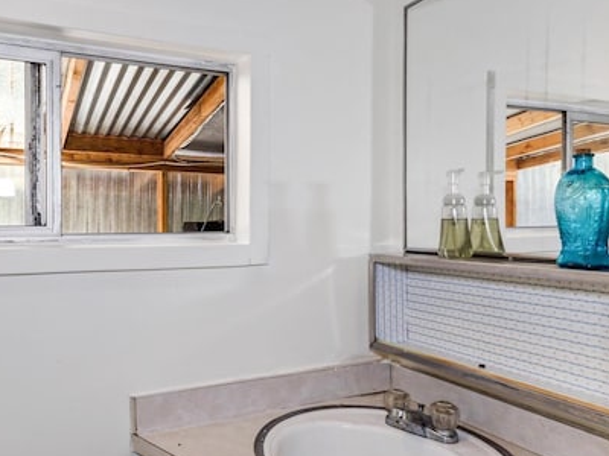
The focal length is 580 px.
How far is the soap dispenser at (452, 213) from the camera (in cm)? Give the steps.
Opposite edges: (454, 169), (454, 258)
Real size ≈ 23.0 cm
Apparent size = 258 − 169 = 89 px
Distance from the camera = focal length × real size / apparent size = 580 × 23.0 / 89 = 149.9 cm
